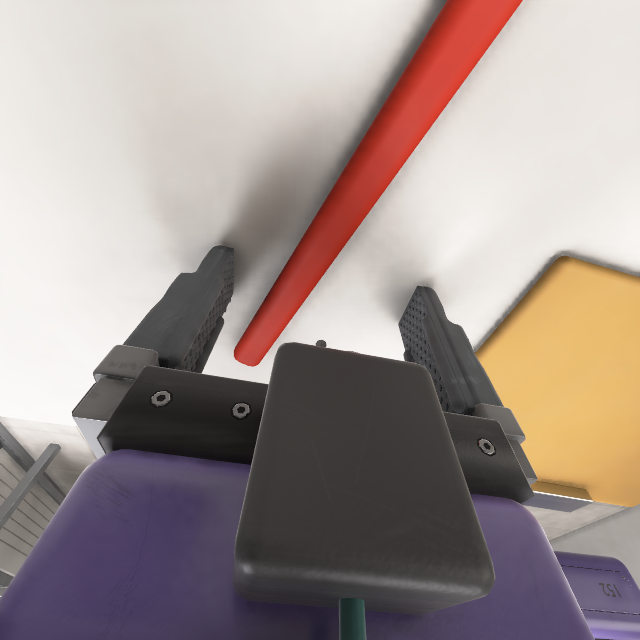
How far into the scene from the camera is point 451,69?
0.292ft

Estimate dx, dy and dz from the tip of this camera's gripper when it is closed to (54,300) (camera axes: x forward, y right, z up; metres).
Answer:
(0.012, -0.156, -0.005)

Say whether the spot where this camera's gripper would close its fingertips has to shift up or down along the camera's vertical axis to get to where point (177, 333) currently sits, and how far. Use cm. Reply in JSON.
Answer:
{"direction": "down", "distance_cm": 2.1}

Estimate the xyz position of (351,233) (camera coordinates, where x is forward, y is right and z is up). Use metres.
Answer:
(0.125, 0.013, 0.037)

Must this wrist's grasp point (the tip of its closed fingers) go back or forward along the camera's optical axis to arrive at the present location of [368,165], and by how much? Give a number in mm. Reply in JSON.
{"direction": "back", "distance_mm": 51}

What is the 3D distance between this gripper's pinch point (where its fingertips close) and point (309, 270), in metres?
0.024

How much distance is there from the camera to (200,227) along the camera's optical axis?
0.453 ft

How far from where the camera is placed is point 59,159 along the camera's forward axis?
0.122 metres

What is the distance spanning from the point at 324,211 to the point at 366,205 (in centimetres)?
1.7

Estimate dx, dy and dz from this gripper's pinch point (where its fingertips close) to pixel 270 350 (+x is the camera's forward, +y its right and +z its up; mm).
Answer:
(31, -34, -36)

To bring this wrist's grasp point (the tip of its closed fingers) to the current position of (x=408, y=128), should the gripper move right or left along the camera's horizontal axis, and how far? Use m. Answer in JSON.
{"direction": "right", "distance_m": 0.028}

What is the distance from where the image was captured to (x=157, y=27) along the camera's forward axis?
0.314ft

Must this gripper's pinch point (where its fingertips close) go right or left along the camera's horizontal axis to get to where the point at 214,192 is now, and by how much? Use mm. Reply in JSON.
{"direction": "left", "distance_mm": 48}

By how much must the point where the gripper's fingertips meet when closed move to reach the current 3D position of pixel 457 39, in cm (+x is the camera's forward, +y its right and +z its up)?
(-7.3, 3.8, 6.5)

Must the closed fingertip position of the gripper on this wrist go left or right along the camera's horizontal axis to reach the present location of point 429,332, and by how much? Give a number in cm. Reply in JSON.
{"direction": "right", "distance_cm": 4.5}

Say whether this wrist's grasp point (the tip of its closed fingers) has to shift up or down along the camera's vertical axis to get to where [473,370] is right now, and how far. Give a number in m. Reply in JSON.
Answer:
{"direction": "down", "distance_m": 0.035}

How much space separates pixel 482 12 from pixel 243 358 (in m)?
0.169

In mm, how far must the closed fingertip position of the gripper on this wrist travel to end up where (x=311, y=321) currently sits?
24

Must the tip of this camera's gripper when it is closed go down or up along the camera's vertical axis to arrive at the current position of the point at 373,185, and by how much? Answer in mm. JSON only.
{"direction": "up", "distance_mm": 34}
